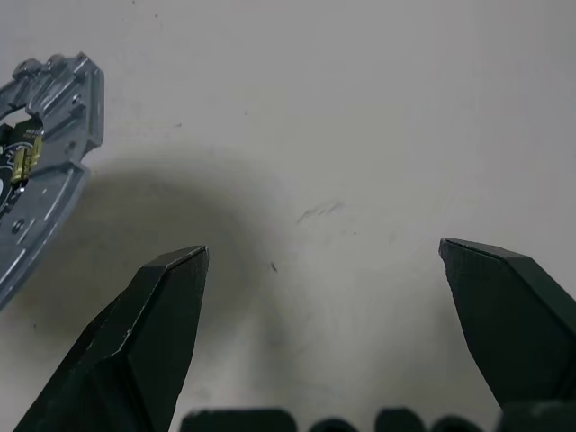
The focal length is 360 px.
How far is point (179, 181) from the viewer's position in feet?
0.589

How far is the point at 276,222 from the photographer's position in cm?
17.9

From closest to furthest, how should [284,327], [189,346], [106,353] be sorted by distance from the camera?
[106,353]
[189,346]
[284,327]

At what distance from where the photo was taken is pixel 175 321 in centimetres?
7.6

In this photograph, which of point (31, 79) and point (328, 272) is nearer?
point (31, 79)

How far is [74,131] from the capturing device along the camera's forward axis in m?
0.089

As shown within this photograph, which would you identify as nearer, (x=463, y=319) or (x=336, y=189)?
(x=463, y=319)

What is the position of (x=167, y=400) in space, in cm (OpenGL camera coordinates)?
(-2.4, -3.7, -7.1)

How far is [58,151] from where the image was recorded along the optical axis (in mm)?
86

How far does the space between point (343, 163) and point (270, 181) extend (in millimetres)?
44

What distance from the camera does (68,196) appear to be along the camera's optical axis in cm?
7.7

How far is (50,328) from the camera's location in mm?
133

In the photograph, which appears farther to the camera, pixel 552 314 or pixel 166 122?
pixel 166 122

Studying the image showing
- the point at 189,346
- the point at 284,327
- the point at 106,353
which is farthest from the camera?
the point at 284,327

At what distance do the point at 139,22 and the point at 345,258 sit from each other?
201 mm

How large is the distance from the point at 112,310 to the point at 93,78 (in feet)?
0.240

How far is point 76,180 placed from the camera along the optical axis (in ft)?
0.257

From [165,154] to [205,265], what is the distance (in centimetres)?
10.4

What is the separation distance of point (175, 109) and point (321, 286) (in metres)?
0.129

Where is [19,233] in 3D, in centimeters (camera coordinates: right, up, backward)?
(-5.9, -0.3, -7.6)

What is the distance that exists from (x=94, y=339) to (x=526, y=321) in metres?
0.080

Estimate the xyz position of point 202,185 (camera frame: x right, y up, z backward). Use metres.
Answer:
(-0.044, 0.017, -0.181)

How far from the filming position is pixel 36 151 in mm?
99
